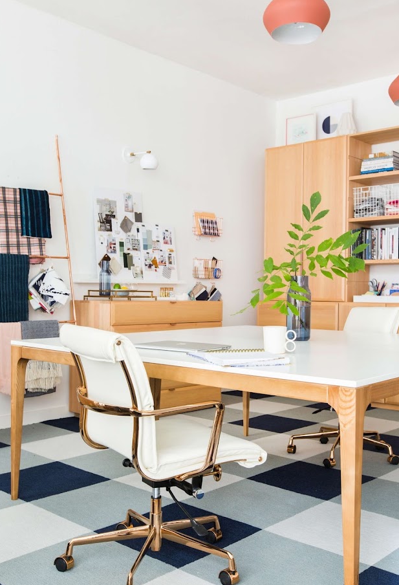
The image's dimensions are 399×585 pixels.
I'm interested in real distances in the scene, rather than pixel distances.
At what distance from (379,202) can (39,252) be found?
9.82 ft

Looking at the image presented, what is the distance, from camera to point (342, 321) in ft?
17.2

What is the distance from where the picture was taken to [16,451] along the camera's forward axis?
2.75m

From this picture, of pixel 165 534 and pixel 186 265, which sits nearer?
pixel 165 534

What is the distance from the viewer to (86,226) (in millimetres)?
4688

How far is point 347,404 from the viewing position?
5.27ft

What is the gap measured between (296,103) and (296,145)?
83cm

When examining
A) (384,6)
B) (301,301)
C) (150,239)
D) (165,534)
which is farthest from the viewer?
(150,239)

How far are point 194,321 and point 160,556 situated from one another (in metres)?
2.90

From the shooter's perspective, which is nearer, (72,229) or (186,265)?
(72,229)

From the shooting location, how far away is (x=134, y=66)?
5.02m

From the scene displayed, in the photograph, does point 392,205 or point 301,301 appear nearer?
point 301,301

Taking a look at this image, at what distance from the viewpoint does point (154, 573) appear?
2.02 meters

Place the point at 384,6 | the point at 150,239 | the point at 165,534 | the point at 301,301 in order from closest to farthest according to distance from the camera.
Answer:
the point at 165,534 < the point at 301,301 < the point at 384,6 < the point at 150,239

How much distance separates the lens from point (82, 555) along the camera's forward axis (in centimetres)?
215

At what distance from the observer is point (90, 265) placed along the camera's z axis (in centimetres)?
470

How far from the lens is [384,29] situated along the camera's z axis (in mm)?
4564

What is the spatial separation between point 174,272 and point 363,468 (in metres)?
2.62

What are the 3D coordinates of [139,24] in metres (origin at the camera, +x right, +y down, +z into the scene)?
(-0.46, -2.06, 4.55)

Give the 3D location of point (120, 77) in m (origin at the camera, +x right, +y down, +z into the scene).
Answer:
(-0.66, -1.79, 4.92)

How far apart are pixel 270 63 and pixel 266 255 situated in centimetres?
181

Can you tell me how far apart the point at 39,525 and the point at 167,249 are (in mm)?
3150

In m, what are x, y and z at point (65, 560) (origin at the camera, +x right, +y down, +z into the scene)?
(-0.45, 0.91, 2.01)
